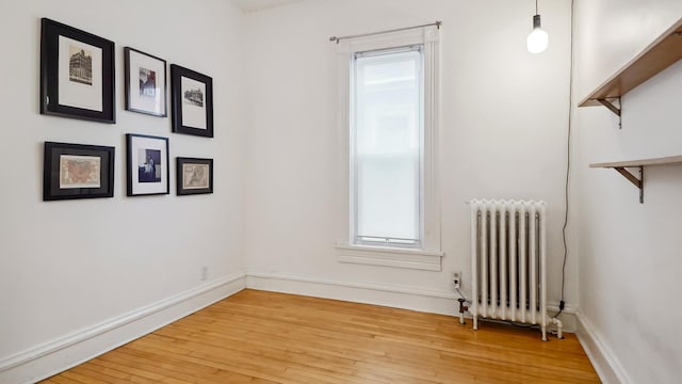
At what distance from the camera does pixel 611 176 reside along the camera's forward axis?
1965 millimetres

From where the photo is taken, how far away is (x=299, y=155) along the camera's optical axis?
11.4 ft

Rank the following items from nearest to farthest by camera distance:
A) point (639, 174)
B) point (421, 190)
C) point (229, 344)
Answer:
point (639, 174) < point (229, 344) < point (421, 190)

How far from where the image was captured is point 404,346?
7.89 feet

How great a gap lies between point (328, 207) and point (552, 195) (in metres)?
1.89

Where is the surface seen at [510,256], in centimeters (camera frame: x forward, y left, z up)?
(257, -126, -48)

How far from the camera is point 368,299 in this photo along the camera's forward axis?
10.6ft

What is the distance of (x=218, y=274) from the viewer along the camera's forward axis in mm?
3365

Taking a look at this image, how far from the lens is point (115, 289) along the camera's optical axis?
95.0 inches

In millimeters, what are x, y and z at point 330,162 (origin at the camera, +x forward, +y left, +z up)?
(3365, 98, 284)

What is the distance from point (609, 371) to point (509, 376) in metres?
0.50

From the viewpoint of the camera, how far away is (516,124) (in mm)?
2758

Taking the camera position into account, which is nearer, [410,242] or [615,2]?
[615,2]

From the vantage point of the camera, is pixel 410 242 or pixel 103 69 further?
pixel 410 242

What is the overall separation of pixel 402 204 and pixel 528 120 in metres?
1.21

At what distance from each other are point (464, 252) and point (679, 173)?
5.70ft

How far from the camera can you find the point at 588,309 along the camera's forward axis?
2369 millimetres

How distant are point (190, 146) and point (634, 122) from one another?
10.1 feet

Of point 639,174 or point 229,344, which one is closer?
point 639,174

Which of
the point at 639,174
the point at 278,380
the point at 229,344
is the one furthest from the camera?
the point at 229,344

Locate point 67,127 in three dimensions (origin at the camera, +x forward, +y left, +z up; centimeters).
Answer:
(213, 168, 40)

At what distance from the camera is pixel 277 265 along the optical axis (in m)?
3.60

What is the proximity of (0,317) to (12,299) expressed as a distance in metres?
0.10
